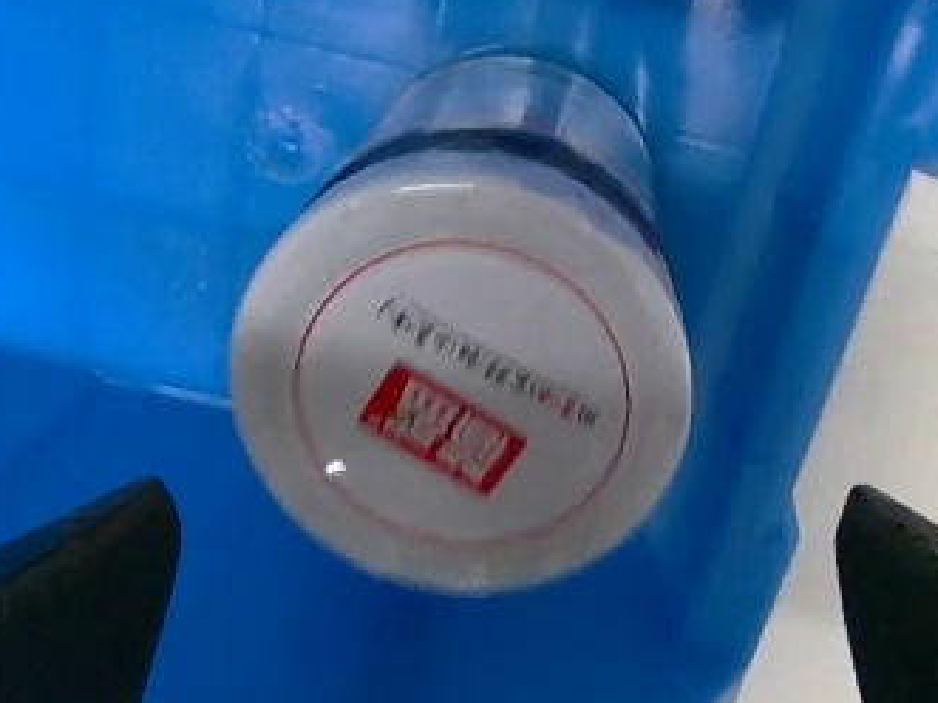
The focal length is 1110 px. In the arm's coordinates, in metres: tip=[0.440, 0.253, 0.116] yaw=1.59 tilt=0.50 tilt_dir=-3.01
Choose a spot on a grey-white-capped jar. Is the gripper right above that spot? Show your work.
Grey-white-capped jar: at (463, 364)
Spot straight below the gripper: (505, 501)
Offset right in the image ≈ -0.006 m
Offset up in the image ≈ 0.020 m
Image right, in the arm's axes = (cos(yaw), sin(yaw)) = (cos(1.59), sin(1.59)) = (-0.019, 1.000)
Image up, in the arm's axes = (-sin(yaw), cos(yaw)) = (-1.000, -0.019)
Move = offset right × image right + offset up × image up = -0.006 × (-0.019, 1.000) + 0.020 × (-1.000, -0.019) = (-0.020, -0.006) m
Goal = tip + move = (0.440, 0.253) + (-0.020, -0.006) = (0.420, 0.247) m
Length of the move = √((-0.020)² + (-0.006)²) = 0.021 m
Lined up (within 0.02 m)? 0.021 ≥ 0.02, so no
